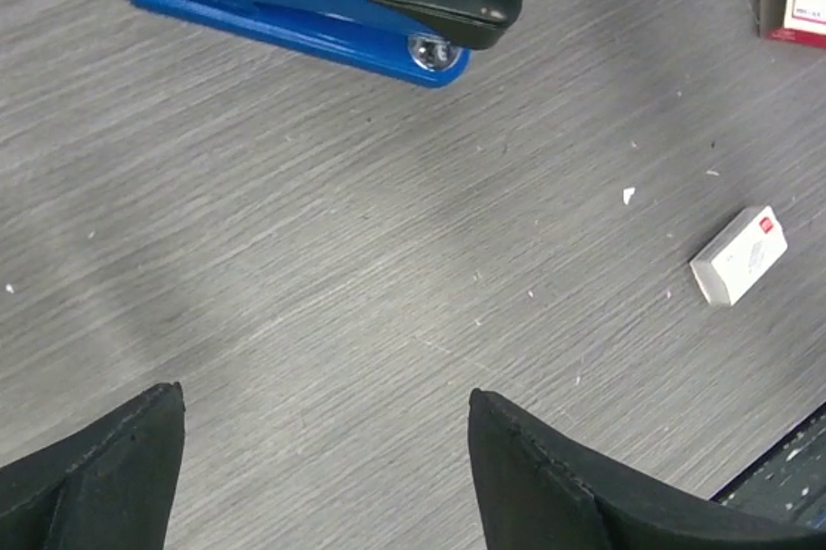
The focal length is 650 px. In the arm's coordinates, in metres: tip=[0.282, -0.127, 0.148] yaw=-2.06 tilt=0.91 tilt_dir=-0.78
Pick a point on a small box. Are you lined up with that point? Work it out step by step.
Small box: at (740, 254)
Going straight down, the gripper lands at: (220, 355)
Gap right in the picture ≈ 0.288 m
Gap up in the picture ≈ 0.051 m
Picture right, in the arm's axes = (cos(yaw), sin(yaw)) = (cos(-2.06), sin(-2.06)) = (-0.470, -0.883)
Picture up, in the arm's axes = (-sin(yaw), cos(yaw)) = (0.883, -0.470)
Move = gap right × picture right + gap up × picture up = 0.288 × (-0.470, -0.883) + 0.051 × (0.883, -0.470) = (-0.090, -0.278) m
Target = tip + move = (0.282, -0.127) + (-0.090, -0.278) = (0.192, -0.405) m
Distance to move = √((-0.090)² + (-0.278)²) = 0.292 m
Lined up (within 0.02 m)? 0.292 ≥ 0.02, so no
